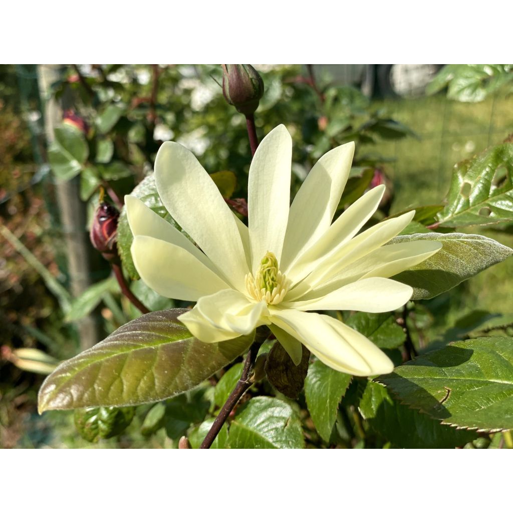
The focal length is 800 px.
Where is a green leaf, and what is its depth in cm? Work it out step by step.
Location: (138, 365)
Endpoints: (40, 391), (254, 334)
Size in the image = sqrt((254 - 40)**2 + (391 - 334)**2) = 221 px
True size ~ 7.6 cm
Distance = focal length * true size / size in the image = 800 * 7.6 / 221 = 27.5 cm
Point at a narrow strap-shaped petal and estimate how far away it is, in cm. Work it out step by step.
Location: (200, 210)
Endpoints: (162, 145), (244, 289)
Size in the image = sqrt((244 - 162)**2 + (289 - 145)**2) = 166 px
True size ~ 6.4 cm
Distance = focal length * true size / size in the image = 800 * 6.4 / 166 = 30.8 cm
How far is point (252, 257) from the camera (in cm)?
33.1
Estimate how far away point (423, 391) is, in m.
0.285
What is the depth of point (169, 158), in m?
0.299
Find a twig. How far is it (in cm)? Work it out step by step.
Location: (238, 387)
Endpoints: (207, 448), (267, 327)
Size in the image = sqrt((267 - 207)**2 + (448 - 327)**2) = 135 px
True size ~ 4.9 cm
Distance = focal length * true size / size in the image = 800 * 4.9 / 135 = 29.0 cm
